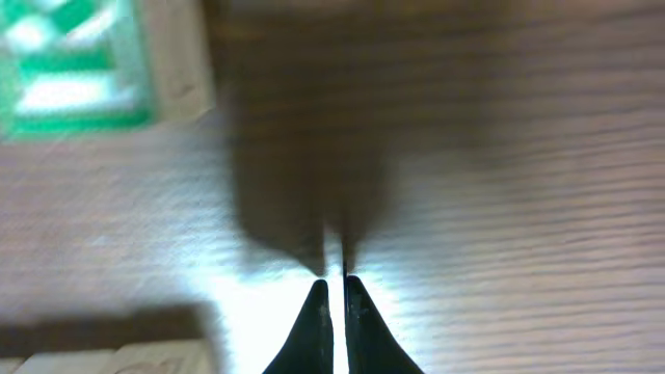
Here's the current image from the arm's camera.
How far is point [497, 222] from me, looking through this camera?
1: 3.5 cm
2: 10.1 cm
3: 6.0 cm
2: 10.1 cm
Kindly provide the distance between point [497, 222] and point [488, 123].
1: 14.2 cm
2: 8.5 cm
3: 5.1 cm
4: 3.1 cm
4: 3.1 cm
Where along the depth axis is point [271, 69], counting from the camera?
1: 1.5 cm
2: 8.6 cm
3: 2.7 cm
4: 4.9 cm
2: 8.6 cm
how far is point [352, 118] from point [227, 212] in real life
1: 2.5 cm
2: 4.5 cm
2: 4.5 cm
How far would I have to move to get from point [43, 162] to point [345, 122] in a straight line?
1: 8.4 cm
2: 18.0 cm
1: 8.4 cm
